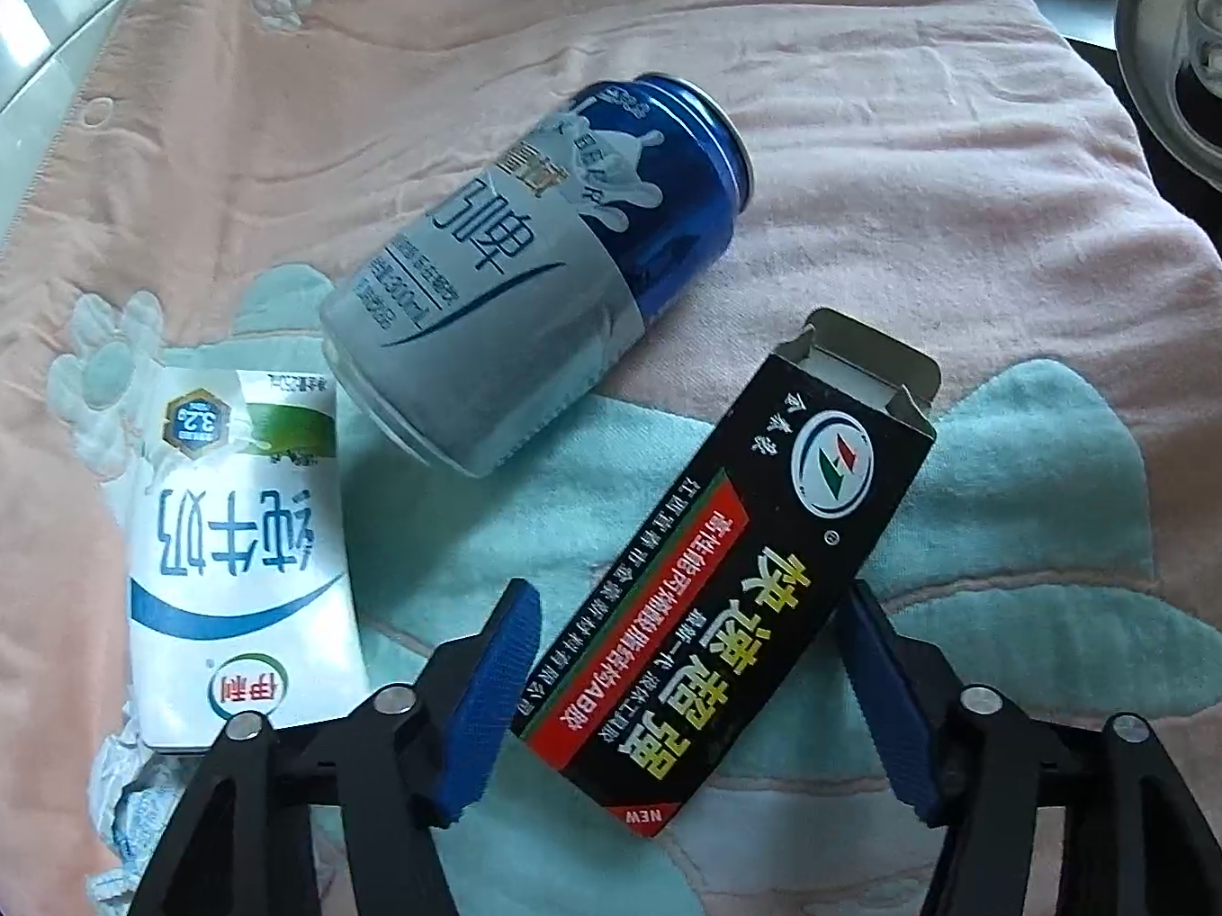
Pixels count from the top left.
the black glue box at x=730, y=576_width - 4.2 cm
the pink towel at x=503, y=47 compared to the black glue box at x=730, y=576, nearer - the black glue box
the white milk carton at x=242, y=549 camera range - 10.1 cm
